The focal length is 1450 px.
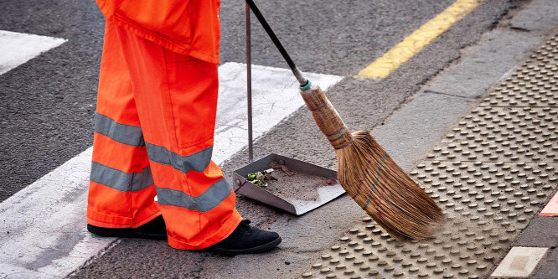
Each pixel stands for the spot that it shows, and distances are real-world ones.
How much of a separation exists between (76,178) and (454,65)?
3.14 m

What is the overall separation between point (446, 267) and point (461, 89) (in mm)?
3238

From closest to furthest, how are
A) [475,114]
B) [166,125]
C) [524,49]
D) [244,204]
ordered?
[166,125], [244,204], [475,114], [524,49]

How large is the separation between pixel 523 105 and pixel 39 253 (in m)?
3.28

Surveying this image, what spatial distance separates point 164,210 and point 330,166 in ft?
5.09

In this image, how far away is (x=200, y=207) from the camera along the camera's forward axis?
574 centimetres

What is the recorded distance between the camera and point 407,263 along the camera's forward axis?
571 cm

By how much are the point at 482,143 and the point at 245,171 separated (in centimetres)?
138

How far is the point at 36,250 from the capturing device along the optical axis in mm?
6039

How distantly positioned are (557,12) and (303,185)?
4557mm

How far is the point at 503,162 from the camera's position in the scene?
706 centimetres

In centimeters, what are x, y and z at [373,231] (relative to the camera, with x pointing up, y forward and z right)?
(-39, 620, 40)

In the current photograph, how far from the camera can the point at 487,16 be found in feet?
35.7

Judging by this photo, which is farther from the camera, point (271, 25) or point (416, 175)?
point (271, 25)

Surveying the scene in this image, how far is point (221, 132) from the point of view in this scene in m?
8.04

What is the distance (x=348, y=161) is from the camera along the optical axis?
5.94 m

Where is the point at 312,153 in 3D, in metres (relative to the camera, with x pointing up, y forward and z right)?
(-0.07, 7.55, 0.17)

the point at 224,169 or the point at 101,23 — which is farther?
the point at 101,23

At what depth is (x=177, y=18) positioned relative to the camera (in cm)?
518

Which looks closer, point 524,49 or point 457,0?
point 524,49

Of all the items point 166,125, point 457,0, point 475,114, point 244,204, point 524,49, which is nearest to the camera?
point 166,125

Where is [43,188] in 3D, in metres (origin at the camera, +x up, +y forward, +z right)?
(-0.23, 6.96, -1.13)

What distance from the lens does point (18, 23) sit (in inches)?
422
